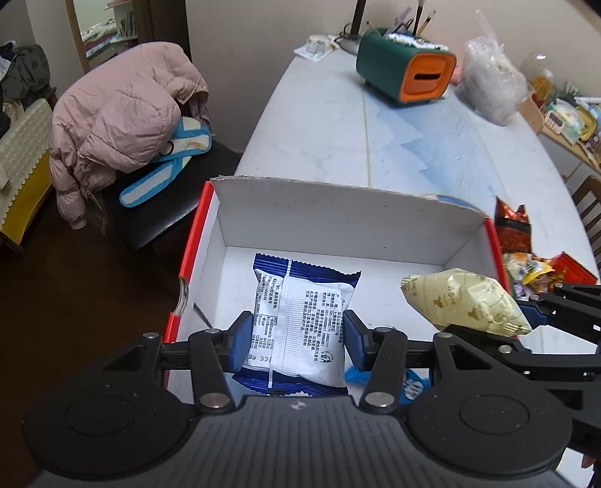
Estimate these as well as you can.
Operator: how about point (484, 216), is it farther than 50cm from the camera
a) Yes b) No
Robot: b
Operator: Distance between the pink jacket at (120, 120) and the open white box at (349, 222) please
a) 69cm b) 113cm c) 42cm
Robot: a
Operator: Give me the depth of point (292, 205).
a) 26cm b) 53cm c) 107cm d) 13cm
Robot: a
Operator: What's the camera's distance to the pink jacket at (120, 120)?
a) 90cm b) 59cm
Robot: b
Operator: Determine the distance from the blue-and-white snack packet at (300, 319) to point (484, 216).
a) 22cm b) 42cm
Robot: a
